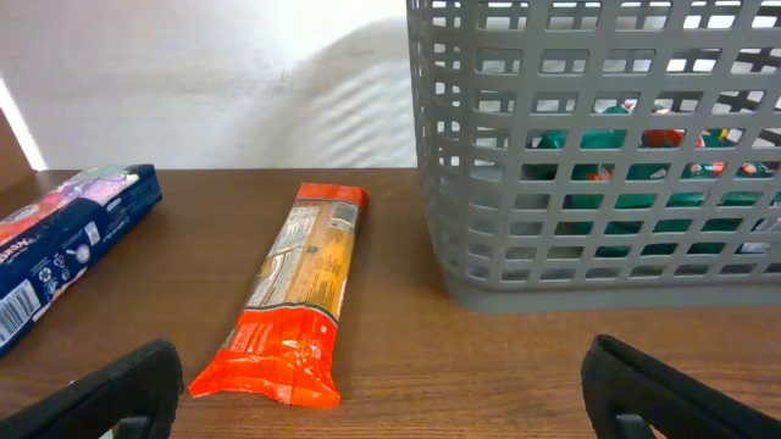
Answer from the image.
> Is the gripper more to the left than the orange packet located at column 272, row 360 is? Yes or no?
no
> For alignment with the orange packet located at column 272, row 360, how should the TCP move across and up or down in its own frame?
left 7.8 centimeters and down 12.7 centimeters
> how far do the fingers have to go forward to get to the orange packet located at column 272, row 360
12.5 centimeters
